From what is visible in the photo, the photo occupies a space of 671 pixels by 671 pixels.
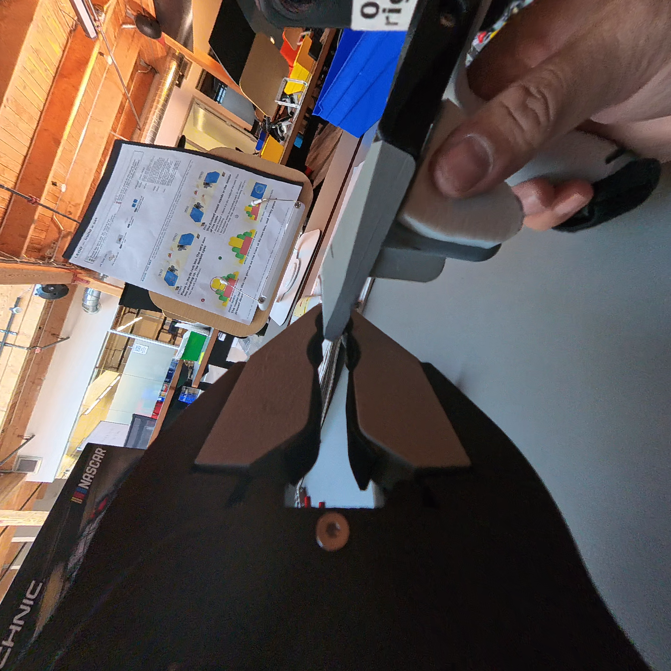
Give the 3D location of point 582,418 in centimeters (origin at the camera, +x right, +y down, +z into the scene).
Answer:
(11.8, 4.0, 13.5)

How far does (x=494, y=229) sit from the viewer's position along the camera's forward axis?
0.098 m

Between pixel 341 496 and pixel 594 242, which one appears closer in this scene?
pixel 594 242

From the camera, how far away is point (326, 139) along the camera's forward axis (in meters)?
1.883

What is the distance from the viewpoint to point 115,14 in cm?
450.3

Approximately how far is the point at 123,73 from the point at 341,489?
7717 mm

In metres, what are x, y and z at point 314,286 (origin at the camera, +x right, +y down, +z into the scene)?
(-0.039, -0.089, 0.505)

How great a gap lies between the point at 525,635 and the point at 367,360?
0.068m

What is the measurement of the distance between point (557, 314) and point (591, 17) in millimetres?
121

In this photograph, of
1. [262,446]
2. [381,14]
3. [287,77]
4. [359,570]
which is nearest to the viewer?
[359,570]

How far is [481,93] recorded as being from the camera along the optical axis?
11.3cm

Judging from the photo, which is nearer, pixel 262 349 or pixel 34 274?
pixel 262 349

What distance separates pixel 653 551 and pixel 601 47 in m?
0.173

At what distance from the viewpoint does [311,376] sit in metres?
0.092

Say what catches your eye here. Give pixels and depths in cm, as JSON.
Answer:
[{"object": "printed sheet", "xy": [188, 232], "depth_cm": 54.1}]

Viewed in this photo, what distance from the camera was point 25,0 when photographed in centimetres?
305.4

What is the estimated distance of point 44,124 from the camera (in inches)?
154.15

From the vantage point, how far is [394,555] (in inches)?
1.85
